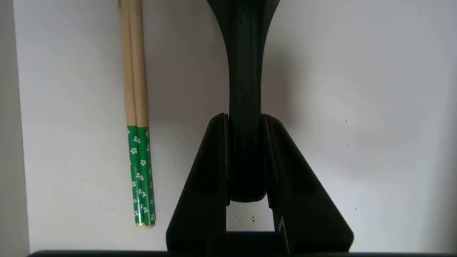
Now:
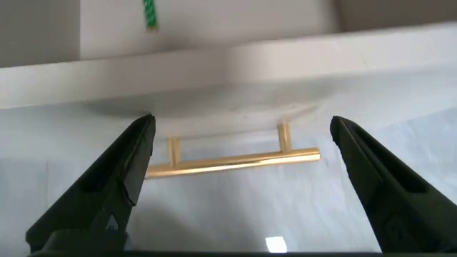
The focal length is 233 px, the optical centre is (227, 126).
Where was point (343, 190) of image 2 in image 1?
out of view
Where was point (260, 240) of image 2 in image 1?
out of view
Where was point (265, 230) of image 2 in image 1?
out of view
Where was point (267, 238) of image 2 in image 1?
out of view
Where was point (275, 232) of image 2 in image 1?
out of view
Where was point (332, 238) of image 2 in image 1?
out of view
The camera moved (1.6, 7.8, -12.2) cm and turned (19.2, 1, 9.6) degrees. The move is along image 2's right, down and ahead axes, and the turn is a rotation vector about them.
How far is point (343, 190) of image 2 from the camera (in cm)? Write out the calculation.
In image 1: out of view, so can't triangulate
Depth by eye ≈ 25.9 cm
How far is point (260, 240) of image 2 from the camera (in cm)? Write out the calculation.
In image 1: out of view, so can't triangulate
Depth by eye ≈ 25.5 cm
